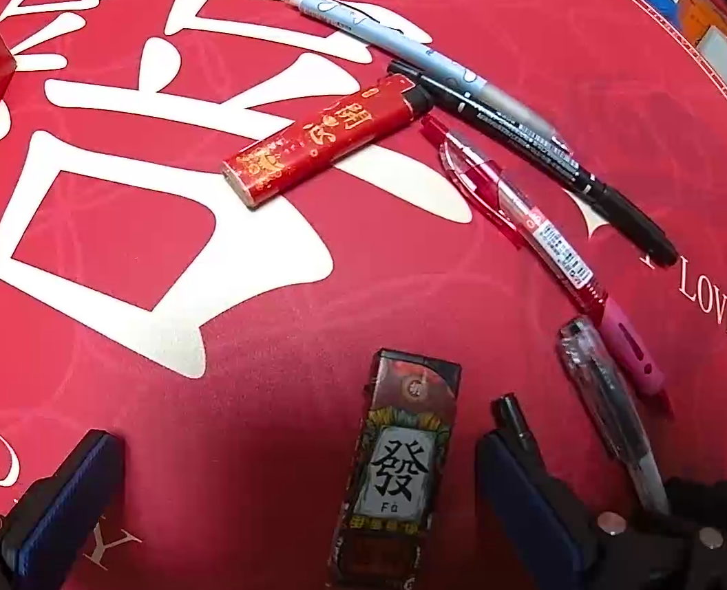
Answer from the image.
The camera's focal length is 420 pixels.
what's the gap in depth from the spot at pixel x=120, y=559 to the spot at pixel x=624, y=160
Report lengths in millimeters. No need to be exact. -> 73 mm
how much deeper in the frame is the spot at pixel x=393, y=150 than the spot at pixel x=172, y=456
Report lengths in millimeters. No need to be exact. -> 39 mm
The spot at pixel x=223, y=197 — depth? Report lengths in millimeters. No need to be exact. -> 127 mm
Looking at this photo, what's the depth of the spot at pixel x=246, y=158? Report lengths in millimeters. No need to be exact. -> 122 mm
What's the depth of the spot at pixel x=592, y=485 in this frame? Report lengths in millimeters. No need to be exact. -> 117 mm
